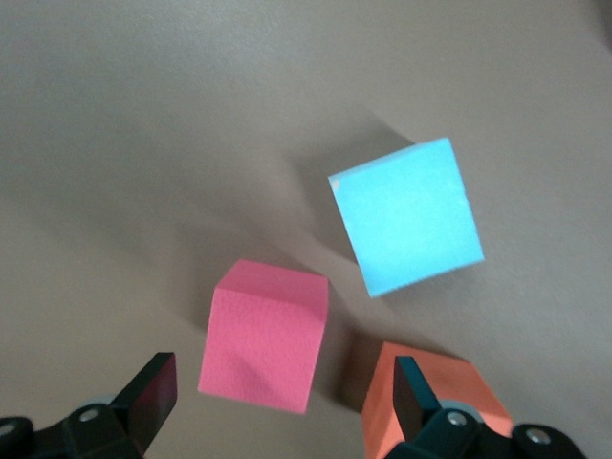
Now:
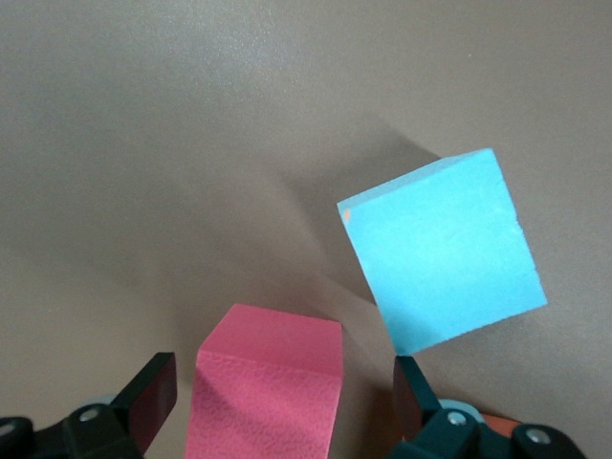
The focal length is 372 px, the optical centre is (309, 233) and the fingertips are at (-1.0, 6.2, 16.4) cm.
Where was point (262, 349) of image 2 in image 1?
[265, 291]
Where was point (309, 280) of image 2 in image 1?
[301, 241]
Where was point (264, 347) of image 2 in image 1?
[267, 290]
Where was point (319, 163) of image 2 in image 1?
[314, 143]
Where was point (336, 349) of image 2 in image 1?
[323, 297]
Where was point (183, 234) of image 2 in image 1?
[196, 200]
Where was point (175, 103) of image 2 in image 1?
[194, 87]
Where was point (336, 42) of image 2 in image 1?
[332, 42]
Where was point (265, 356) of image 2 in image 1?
[268, 295]
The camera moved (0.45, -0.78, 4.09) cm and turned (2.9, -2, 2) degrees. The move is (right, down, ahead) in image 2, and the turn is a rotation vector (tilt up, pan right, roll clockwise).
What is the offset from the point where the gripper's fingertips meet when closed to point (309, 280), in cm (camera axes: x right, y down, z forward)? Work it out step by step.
In image 1: (301, 241)
Lens distortion: small
With the camera's turn undone = (301, 241) rotated by (-2.9, 2, -2) degrees = (315, 260)
Disparity in y = 260 - 280 = -20 px
Pixels from centre = 260 - 233 = 27 px
Depth = (focal length * move down - pixels from centre * move ahead) / disparity = (372 * (-0.78) - 27 * 4.09) / (-20) = (-290.16 - 110.43) / (-20) = -400.59 / (-20) = 20.0 cm
Right of the camera = (x - centre x) * depth / focal length = (309 - 309) * 20.0 / 372 = 0.0 cm
Down from the camera = (y - centre y) * depth / focal length = (280 - 233) * 20.0 / 372 = 2.5 cm
Offset = (right, down, depth) - fingertips = (0.0, 2.5, 20.0) - (-1.0, 6.2, 16.4) = (1.0, -3.7, 3.6) cm
Would closing now pinch that exact spot? no
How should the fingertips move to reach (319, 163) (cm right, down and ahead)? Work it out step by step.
In image 1: (314, 143)
Lens distortion: small
With the camera's turn undone = (314, 143) rotated by (-2.9, 2, -2) degrees = (324, 162)
Disparity in x = 324 - 319 = 5 px, too small to triangulate
Estimated depth ~ 19.3 cm
Right of the camera = (x - centre x) * depth / focal length = (319 - 309) * 19.3 / 372 = 0.5 cm
Down from the camera = (y - centre y) * depth / focal length = (163 - 233) * 19.3 / 372 = -3.6 cm
Offset = (right, down, depth) - fingertips = (0.5, -3.6, 19.3) - (-1.0, 6.2, 16.4) = (1.5, -9.8, 2.9) cm
Would closing now pinch that exact spot? no
